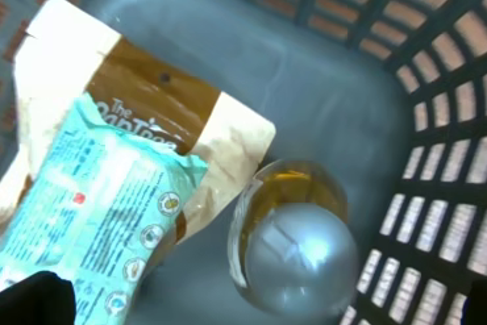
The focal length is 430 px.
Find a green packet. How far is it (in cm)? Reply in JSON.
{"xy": [115, 184], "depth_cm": 22.4}
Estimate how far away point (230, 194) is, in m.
0.276
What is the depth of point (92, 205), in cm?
22.1
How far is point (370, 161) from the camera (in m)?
0.284
